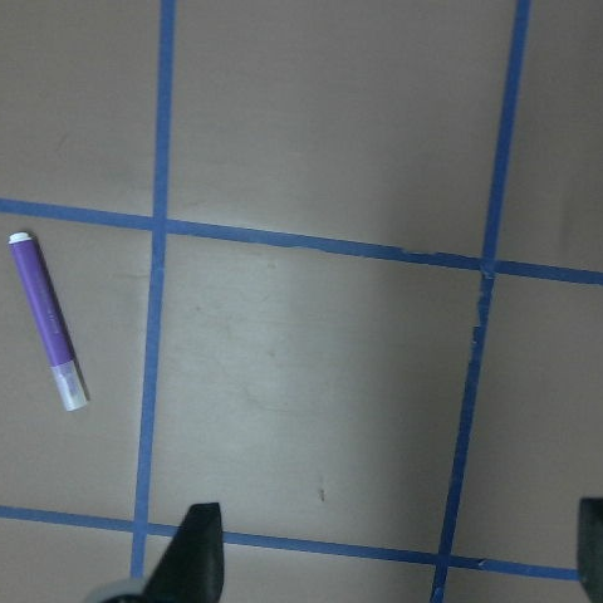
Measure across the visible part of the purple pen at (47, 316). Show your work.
True span ≈ 13.4 cm
Edge pixels: (19, 233), (79, 408)
Span in the image = √((79 − 19)² + (408 − 233)²) = 185 px
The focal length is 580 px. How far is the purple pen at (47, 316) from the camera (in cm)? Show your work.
Depth = focal length × true span ÷ span in the image = 580 × 13.4 ÷ 185 = 42.0 cm
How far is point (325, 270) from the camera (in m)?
0.429
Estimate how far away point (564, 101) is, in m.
0.411
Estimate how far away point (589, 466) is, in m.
0.459
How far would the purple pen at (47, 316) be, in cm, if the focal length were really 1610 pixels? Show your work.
Depth = focal length × true span ÷ span in the image = 1610 × 13.4 ÷ 185 = 116.6 cm
